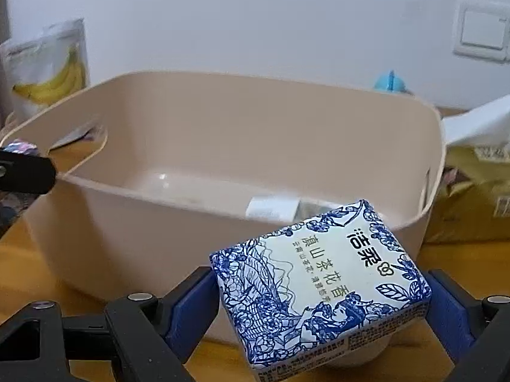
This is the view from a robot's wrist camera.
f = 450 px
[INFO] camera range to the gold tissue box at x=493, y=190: 0.356 meters.
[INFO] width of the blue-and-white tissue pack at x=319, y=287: 0.057 meters.
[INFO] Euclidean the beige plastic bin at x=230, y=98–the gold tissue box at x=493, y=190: 0.245 meters.
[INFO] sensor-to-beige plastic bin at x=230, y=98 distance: 0.403 meters.
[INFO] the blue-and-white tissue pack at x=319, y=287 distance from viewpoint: 0.128 meters.
